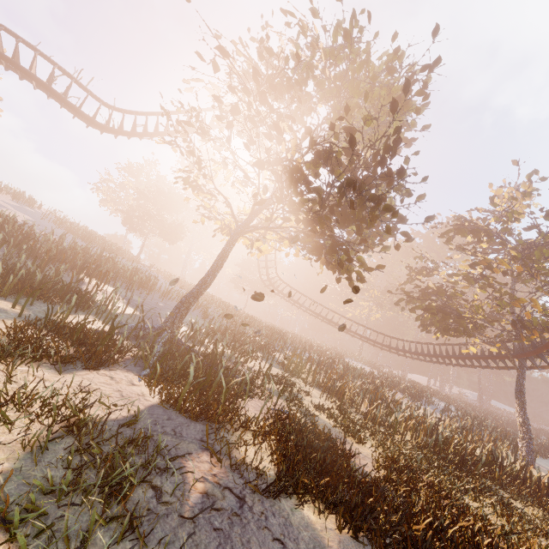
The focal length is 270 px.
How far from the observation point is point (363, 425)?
10.9 meters

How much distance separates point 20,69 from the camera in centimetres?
1566

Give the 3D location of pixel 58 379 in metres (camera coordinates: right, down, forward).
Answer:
(-3.93, 1.91, 5.00)

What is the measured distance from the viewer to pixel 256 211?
12047 millimetres

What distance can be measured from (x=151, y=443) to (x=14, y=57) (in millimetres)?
22626

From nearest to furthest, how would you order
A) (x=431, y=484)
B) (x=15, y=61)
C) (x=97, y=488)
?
1. (x=97, y=488)
2. (x=431, y=484)
3. (x=15, y=61)

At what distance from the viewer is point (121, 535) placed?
8.99ft

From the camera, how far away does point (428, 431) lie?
13242 mm

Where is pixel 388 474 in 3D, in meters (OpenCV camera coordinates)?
(2.66, 4.69, 6.43)

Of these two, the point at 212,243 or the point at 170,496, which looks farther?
the point at 212,243

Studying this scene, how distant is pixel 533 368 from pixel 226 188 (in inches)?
1777

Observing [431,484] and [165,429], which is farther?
[431,484]

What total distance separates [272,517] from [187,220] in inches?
2148

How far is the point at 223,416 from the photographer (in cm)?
620

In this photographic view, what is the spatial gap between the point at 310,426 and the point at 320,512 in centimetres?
362

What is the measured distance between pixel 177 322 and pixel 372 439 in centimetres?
856

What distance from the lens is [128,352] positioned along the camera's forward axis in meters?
7.77

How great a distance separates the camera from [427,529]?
492 cm

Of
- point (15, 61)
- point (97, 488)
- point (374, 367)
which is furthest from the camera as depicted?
point (374, 367)

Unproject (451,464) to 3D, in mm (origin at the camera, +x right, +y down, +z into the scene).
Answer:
(6962, 7468, 10789)

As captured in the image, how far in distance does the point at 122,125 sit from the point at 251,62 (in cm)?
1261

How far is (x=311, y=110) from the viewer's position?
35.8ft

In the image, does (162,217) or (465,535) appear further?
(162,217)
